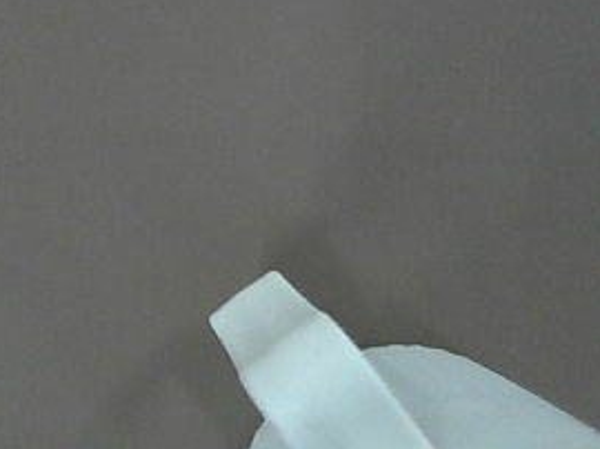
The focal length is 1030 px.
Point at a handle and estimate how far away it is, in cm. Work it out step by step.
Position in the image: (338, 421)
Edges: (276, 427), (364, 361)
Apparent span = sqrt((364 - 276)**2 + (427 - 361)**2) = 110 px
Actual span ~ 1.9 cm
Distance from the camera = focal length * actual span / apparent span = 1030 * 1.9 / 110 = 17.8 cm
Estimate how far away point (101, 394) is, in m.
0.242
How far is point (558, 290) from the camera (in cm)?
24.8
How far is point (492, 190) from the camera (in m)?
0.246
